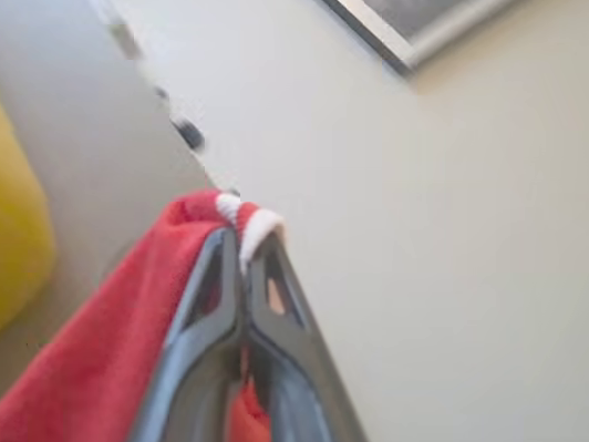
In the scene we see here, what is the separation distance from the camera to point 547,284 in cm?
89.2

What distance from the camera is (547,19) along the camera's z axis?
1080mm

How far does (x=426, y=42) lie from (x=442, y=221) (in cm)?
38.3

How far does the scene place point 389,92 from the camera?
1.066 meters

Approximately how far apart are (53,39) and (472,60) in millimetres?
827

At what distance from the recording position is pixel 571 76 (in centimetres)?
102.4

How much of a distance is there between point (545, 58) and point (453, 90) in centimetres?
18.2

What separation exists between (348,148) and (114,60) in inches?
18.32

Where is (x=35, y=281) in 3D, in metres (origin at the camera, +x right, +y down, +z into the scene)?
(-0.342, 0.082, 0.700)

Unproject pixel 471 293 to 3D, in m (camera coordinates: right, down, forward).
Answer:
(0.274, 0.110, 0.902)

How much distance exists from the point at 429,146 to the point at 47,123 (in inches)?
27.16

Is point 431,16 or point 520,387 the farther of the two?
point 431,16

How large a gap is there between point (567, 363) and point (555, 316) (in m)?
0.069

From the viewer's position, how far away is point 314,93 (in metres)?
1.089

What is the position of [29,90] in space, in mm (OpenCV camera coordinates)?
(-496, -243, 953)

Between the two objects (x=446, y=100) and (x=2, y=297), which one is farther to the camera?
(x=446, y=100)

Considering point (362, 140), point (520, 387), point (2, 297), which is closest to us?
point (2, 297)

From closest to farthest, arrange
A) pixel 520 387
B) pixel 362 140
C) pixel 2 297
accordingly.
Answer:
pixel 2 297, pixel 520 387, pixel 362 140

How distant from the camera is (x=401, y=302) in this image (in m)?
0.906

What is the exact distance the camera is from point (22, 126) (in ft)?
3.006

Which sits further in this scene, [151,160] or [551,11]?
[551,11]

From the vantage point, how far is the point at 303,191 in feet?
3.283

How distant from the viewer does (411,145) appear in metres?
1.013
